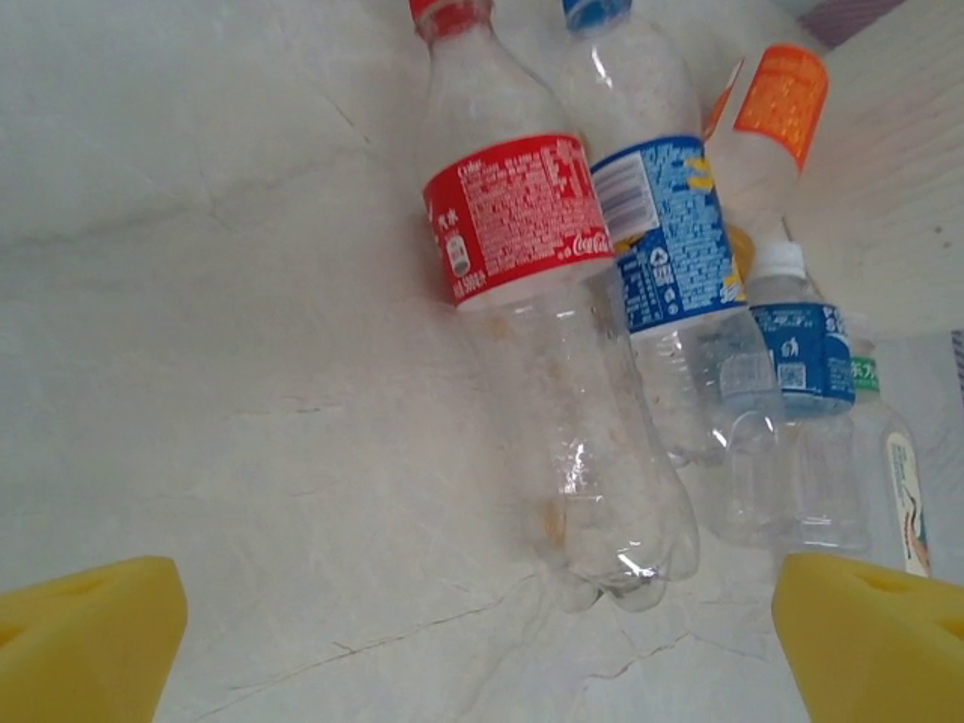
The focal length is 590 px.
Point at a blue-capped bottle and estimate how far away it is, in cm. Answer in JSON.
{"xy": [624, 86], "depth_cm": 26.6}
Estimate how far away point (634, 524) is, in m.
0.210
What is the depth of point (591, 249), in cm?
19.9
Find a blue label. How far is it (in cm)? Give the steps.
Location: (654, 187)
Opposite edges: (645, 144), (688, 316)
Apparent size = sqrt((688 - 645)^2 + (316 - 144)^2) = 177 px
Real size: about 7.5 cm
Distance from the camera = focal length * real size / apparent size = 590 * 7.5 / 177 = 25.0 cm
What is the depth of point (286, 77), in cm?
21.7
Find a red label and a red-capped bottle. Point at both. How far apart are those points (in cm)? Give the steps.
Red label: at (514, 211), depth: about 19.4 cm
Red-capped bottle: at (503, 172), depth: about 19.4 cm
Offset in the image plane: about 1.4 cm
Depth offset = 19.4 - 19.4 = 0.0 cm
Distance = sqrt(offset in the image plane^2 + depth offset^2) = sqrt(1.4^2 + 0.0^2) = 1.4 cm
